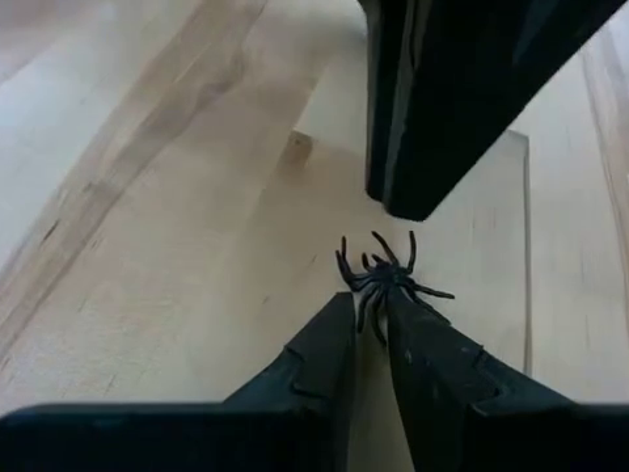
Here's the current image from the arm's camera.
[request] Along the direction of approach, how far does the black spider @ (385, 275) lie ahead of the tips?
A: 2.6 cm
B: 5.4 cm
C: 1.2 cm
D: 11.3 cm
[reply] C
[request] Check whether the end effector's approach axis comes within 1.7 cm of the black spider @ (385, 275).
A: No
B: Yes
[reply] B
